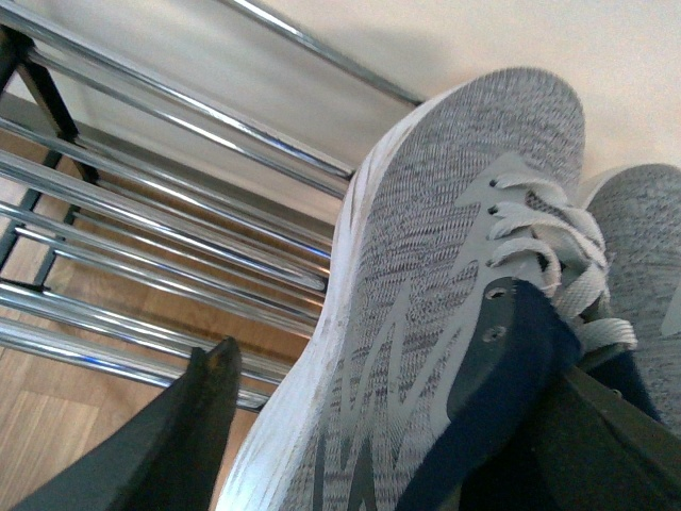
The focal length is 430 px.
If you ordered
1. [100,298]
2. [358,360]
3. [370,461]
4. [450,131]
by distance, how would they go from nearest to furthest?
[370,461], [358,360], [450,131], [100,298]

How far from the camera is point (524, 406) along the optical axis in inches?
3.33

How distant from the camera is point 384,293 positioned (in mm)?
134

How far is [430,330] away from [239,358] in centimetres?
4.8

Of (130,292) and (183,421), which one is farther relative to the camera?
(130,292)

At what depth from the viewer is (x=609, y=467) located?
0.07 m

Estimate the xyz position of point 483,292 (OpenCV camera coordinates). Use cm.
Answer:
(3.6, 0.8, 10.5)

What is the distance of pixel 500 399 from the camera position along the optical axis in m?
0.08

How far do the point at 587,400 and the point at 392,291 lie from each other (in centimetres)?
6.5

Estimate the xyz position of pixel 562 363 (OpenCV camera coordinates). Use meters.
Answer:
(0.045, 0.021, 0.086)

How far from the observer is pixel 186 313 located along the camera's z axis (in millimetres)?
707

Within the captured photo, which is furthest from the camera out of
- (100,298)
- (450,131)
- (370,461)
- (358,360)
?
(100,298)

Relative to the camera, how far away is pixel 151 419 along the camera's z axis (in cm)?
7.2

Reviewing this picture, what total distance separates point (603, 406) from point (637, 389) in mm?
37

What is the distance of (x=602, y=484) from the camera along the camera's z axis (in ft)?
0.24

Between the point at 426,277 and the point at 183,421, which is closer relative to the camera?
the point at 183,421

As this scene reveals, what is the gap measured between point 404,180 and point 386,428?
0.322ft

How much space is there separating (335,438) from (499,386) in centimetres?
4.9

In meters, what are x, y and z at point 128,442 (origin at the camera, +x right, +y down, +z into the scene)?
(-0.034, 0.029, 0.068)

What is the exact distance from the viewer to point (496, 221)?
0.13 m

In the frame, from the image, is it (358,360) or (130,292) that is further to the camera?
(130,292)

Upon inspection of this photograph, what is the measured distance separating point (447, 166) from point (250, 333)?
61.8 cm

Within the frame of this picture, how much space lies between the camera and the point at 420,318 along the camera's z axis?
0.12 meters
